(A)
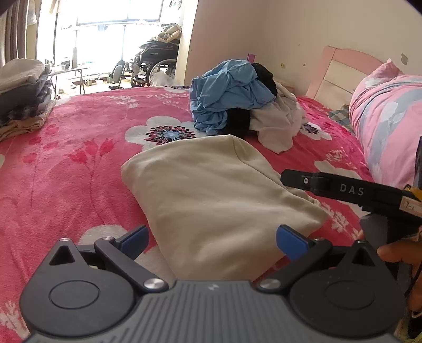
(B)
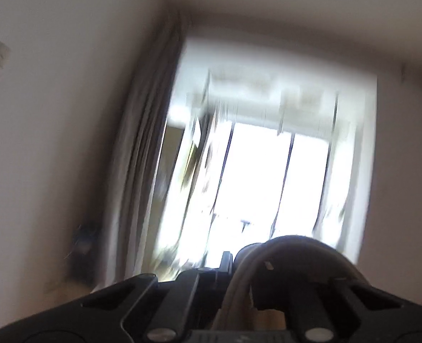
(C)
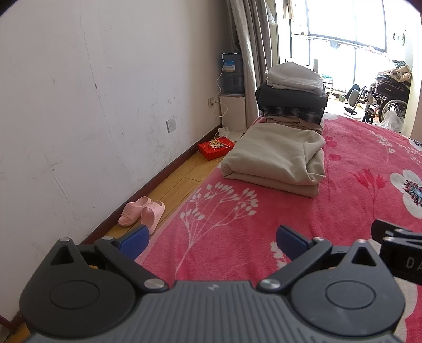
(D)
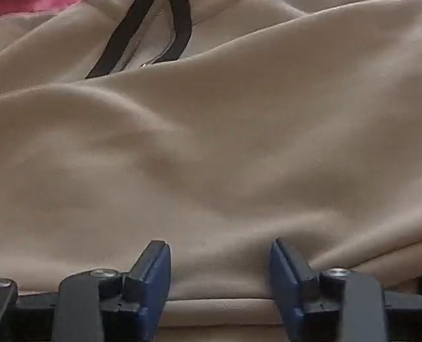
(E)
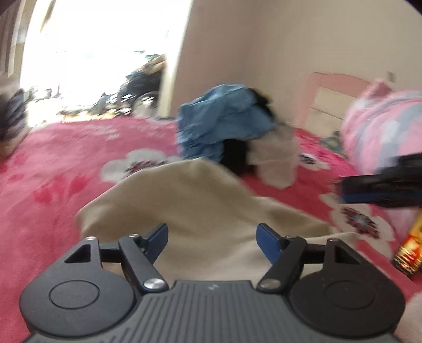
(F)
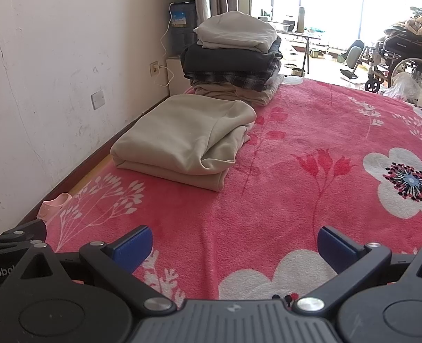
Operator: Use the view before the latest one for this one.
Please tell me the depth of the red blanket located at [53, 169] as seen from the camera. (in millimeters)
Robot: It's roughly 313 mm from the lens.
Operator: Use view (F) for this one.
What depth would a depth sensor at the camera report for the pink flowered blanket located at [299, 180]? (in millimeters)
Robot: Looks like 449 mm.
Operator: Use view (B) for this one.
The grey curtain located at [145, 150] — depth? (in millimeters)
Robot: The camera is 1915 mm from the grey curtain located at [145, 150].
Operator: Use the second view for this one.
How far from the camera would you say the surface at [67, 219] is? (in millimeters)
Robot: 1565 mm or so.
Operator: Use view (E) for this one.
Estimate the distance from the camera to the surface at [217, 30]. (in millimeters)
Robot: 1477 mm or so.
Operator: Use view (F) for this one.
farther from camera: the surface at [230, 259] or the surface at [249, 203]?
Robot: The surface at [249, 203] lies farther out.
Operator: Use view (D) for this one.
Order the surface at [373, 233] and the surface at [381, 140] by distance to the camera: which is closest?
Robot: The surface at [373, 233].
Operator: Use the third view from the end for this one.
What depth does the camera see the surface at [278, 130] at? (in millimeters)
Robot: Roughly 206 mm from the viewpoint.
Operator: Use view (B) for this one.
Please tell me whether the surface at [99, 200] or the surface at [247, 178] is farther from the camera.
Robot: I'd go with the surface at [247, 178].
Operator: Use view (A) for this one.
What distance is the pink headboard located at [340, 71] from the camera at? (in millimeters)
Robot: The depth is 1046 mm.
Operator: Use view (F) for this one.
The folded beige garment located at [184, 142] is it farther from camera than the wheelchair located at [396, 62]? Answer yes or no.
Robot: No.
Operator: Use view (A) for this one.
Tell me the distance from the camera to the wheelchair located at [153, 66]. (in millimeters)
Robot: Around 1878 mm.
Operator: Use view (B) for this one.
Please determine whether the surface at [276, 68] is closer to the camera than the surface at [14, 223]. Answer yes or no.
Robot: No.
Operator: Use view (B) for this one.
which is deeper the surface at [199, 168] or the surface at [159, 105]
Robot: Looks like the surface at [199, 168].
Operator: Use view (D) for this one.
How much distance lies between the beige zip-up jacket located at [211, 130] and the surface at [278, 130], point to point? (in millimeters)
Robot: Around 30 mm.
